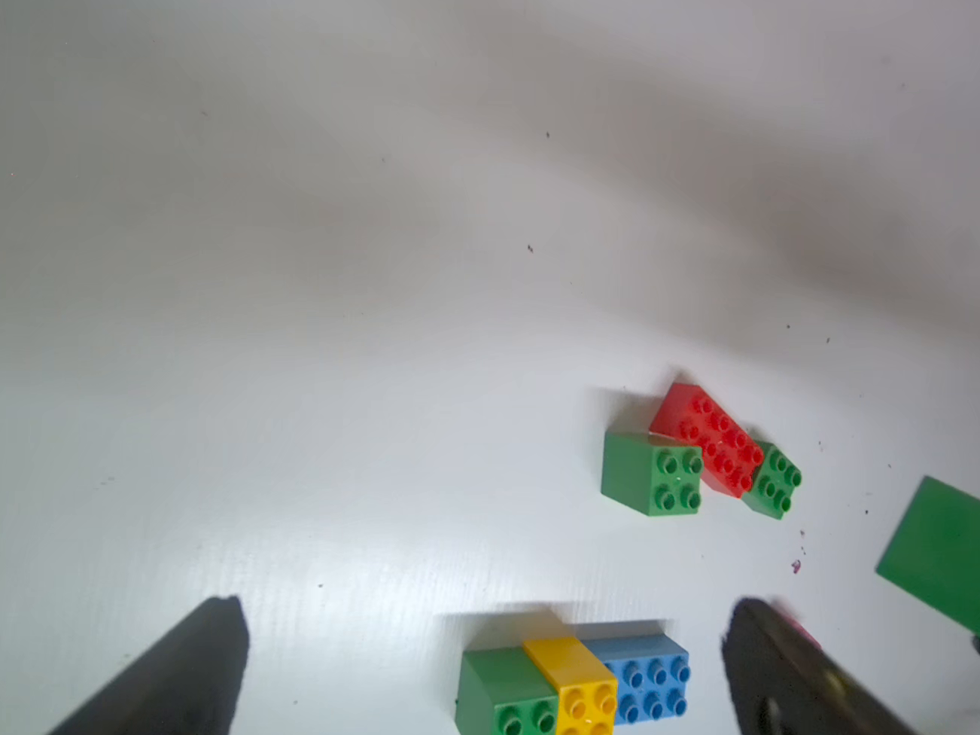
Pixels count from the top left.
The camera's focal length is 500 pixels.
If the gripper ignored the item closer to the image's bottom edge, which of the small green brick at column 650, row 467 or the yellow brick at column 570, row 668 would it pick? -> the small green brick
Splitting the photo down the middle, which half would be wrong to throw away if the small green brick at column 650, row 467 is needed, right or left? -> right
